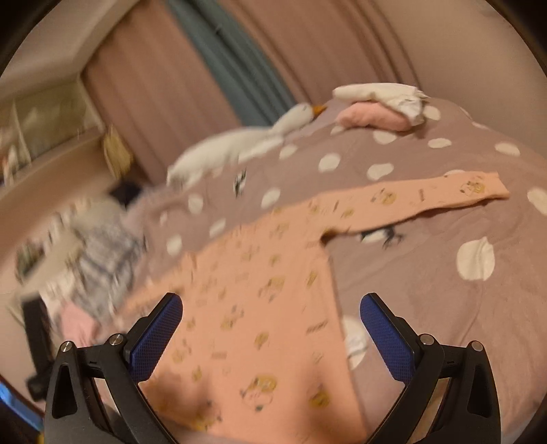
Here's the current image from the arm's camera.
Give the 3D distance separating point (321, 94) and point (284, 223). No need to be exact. 1.20 m
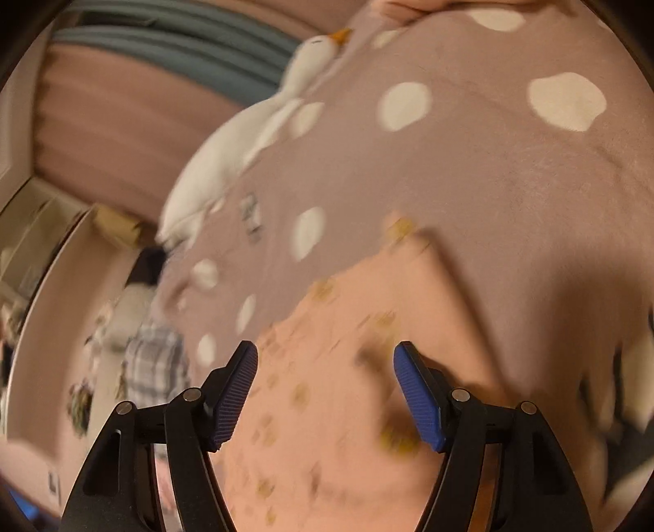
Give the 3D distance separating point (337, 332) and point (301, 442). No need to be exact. 0.09 m
